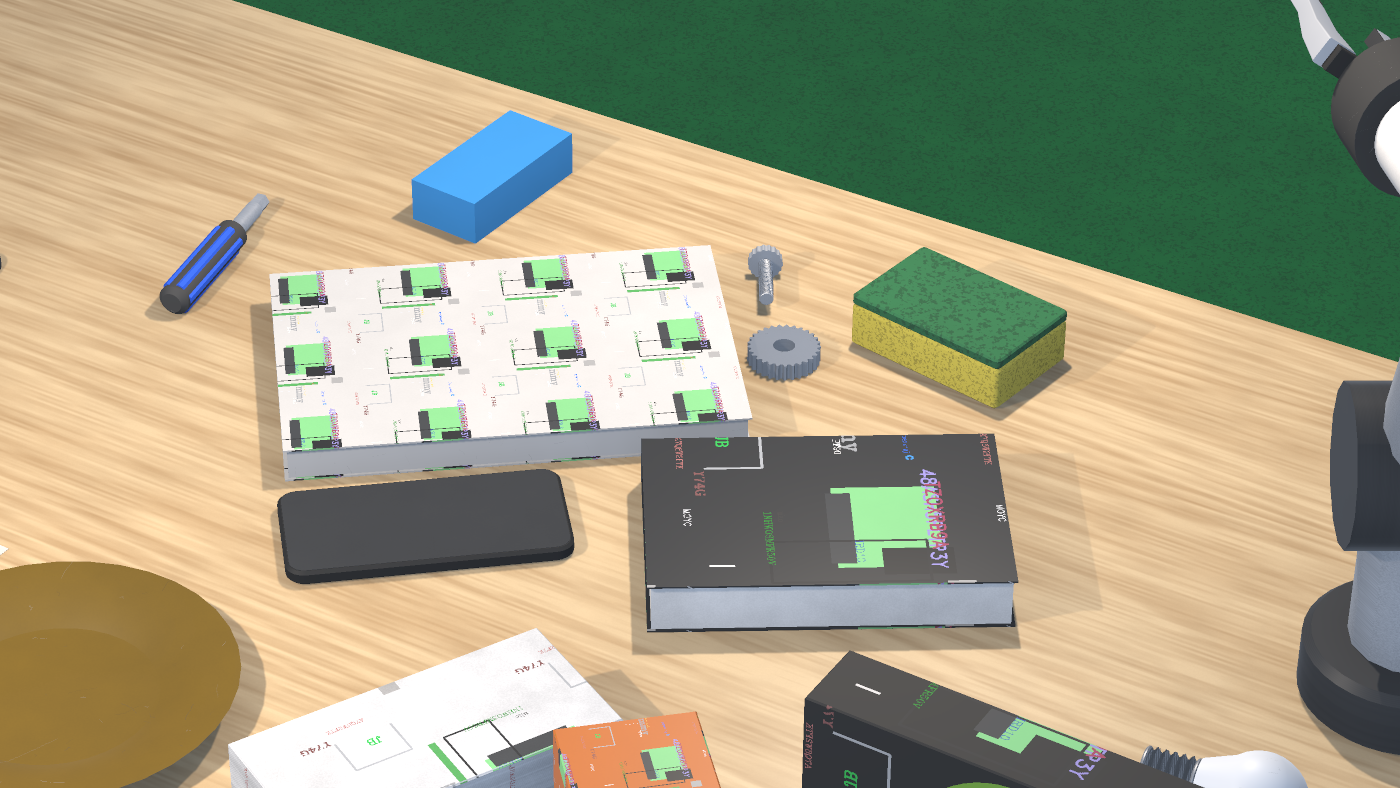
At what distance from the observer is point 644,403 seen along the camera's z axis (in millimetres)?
2048

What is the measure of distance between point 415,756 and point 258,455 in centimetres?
30.0

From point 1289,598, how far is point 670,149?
1.699ft

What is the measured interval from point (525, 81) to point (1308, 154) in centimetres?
79.2

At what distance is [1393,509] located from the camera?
5.843 feet

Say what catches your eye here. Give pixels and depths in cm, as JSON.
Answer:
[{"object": "block", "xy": [492, 176], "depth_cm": 221.4}, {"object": "book", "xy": [502, 361], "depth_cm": 207.8}]

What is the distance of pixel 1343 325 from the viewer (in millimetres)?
3674

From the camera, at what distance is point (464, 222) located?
7.226ft

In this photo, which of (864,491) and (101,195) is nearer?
(864,491)

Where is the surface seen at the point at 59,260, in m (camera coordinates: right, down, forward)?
(-0.355, -0.074, 2.189)

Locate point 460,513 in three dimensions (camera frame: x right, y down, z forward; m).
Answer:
(-0.121, 0.060, 1.988)

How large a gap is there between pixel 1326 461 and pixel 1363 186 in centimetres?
187.2

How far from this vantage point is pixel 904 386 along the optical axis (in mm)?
2096

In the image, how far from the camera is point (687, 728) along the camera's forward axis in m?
1.756

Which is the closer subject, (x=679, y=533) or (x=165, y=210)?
(x=679, y=533)

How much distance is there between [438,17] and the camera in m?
4.128

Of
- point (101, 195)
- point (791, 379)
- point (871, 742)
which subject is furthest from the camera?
point (101, 195)

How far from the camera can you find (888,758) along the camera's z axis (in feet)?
5.701
